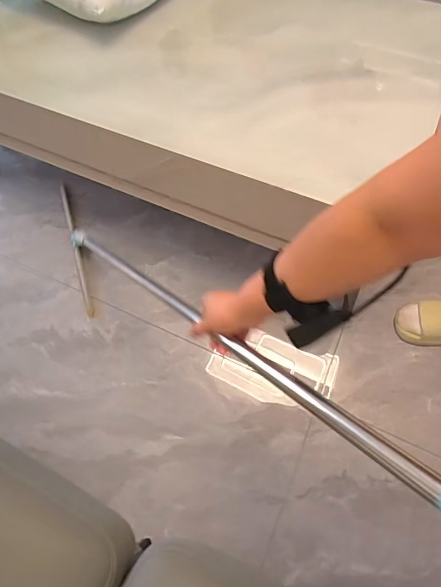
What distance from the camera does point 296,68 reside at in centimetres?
80.0

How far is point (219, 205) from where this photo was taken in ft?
2.737

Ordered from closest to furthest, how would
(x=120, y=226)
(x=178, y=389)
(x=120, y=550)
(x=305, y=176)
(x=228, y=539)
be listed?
(x=120, y=550), (x=305, y=176), (x=228, y=539), (x=178, y=389), (x=120, y=226)

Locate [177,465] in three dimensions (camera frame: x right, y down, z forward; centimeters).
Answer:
(-9.2, 36.8, 91.3)

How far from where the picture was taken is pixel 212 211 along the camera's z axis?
2.841ft

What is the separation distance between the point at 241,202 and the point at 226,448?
54.6 cm

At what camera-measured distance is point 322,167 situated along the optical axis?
690 millimetres

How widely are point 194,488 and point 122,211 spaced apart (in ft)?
2.530

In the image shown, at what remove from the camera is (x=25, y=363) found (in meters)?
1.034

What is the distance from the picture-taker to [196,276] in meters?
1.073

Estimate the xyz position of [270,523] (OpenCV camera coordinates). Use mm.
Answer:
(105, 461, 855)

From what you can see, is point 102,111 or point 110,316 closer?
point 102,111

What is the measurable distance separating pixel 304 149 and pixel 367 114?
157 mm

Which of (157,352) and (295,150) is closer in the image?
(295,150)

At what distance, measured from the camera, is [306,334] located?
1.449ft

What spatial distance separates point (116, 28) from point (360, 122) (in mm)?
638

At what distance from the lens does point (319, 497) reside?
860 mm

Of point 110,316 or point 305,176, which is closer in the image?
point 305,176

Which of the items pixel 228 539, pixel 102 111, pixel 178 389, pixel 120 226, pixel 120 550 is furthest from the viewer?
pixel 120 226

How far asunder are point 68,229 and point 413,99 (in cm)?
97.1

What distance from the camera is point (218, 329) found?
525 mm

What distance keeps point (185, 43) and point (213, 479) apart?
0.991m

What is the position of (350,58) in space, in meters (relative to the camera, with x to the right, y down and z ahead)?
(0.294, -0.534, 0.813)
